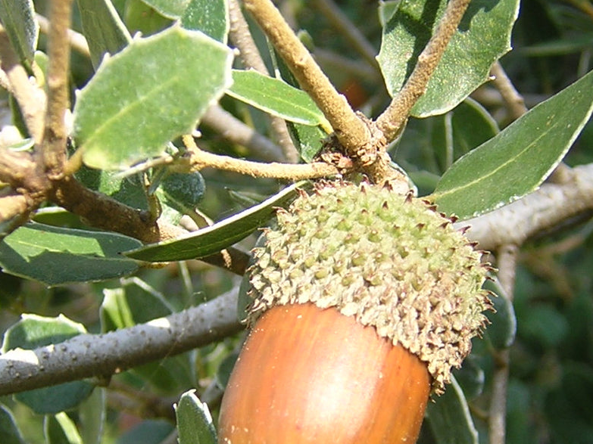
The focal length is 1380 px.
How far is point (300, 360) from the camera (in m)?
0.127
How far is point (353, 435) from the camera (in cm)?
12.6
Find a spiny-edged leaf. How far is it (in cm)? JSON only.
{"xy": [519, 152], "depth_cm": 13.5}
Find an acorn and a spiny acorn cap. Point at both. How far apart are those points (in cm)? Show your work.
Acorn: at (342, 353), depth ≈ 12.8 cm
Spiny acorn cap: at (376, 270), depth ≈ 13.0 cm
Gap in the image plane ≈ 0.8 cm
Depth gap = 13.0 − 12.8 = 0.2 cm
Straight-line distance = √(gap in the image plane² + depth gap²) = √(0.8² + 0.2²) = 0.8 cm
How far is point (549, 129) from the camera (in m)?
0.133
